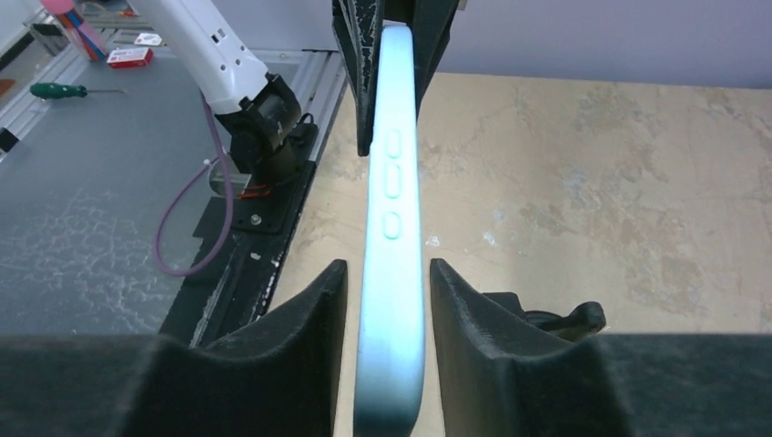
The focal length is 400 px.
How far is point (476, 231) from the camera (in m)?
0.500
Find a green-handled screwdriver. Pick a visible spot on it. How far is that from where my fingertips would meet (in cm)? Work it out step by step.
Where the fingertips would meet: pixel (388, 265), depth: about 15.0 cm
Green-handled screwdriver: pixel (46, 90), depth: about 67.8 cm
Forward = object depth - fingertip depth = 67.8 - 15.0 = 52.8 cm
Right of the fingertips: about -60.0 cm
Down from the fingertips: about -24.9 cm
Straight-line distance = sqrt(forward^2 + right^2 + down^2) = sqrt(52.8^2 + (-60.0)^2 + (-24.9)^2) = 83.7 cm
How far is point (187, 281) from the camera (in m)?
0.480
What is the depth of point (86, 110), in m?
0.673
